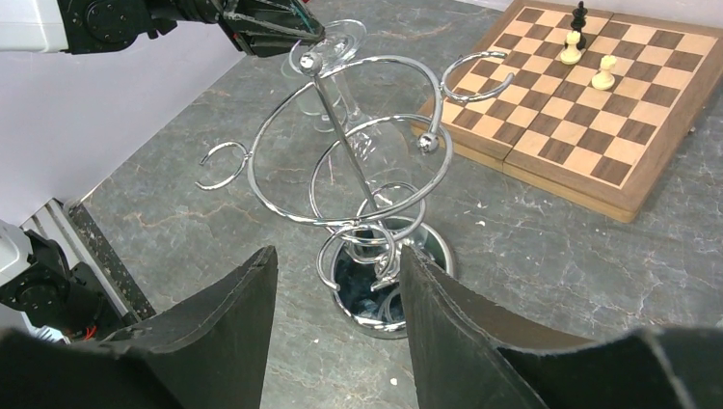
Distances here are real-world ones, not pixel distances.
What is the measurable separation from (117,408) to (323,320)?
44.4cm

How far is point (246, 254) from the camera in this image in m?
0.561

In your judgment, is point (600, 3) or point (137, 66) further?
point (137, 66)

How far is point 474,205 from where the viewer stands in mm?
508

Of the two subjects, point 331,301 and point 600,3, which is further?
point 600,3

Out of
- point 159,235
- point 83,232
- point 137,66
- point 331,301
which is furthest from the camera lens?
point 137,66

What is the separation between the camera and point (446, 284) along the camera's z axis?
0.106 metres

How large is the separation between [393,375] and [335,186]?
26.3 centimetres

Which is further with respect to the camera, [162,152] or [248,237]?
[162,152]

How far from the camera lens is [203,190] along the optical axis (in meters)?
0.651

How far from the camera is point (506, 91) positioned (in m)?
0.560

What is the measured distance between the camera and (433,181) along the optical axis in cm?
27.1

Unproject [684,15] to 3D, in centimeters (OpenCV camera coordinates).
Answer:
(40.6, -23.7, 54.1)

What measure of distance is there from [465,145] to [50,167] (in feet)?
2.382

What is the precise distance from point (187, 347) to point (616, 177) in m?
0.493

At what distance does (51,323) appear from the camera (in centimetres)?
49.6

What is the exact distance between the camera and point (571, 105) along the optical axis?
51.9 centimetres

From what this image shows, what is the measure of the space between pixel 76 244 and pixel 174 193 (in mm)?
187

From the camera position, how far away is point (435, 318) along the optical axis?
9.4cm

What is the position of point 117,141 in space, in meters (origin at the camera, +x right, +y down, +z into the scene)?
(-0.483, -0.125, 0.796)

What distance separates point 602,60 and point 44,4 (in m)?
0.572

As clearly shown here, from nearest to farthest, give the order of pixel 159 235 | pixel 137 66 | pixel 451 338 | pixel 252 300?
1. pixel 451 338
2. pixel 252 300
3. pixel 159 235
4. pixel 137 66

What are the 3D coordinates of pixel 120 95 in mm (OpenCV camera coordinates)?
(-455, -207, 762)
